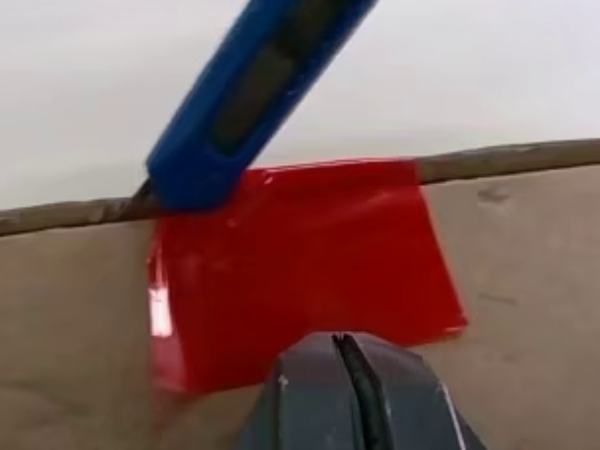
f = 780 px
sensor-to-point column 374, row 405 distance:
70 mm.
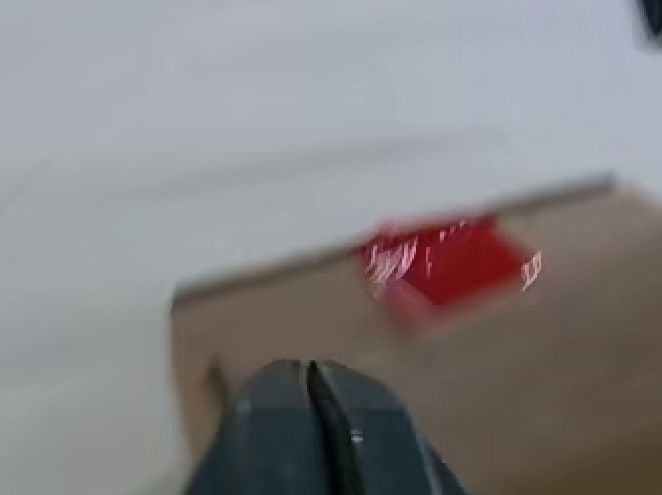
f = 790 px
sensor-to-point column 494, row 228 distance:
227 mm.
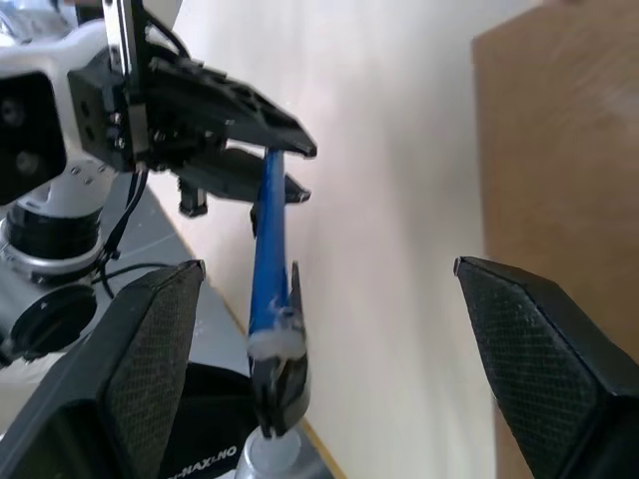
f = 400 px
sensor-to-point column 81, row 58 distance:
160 mm.
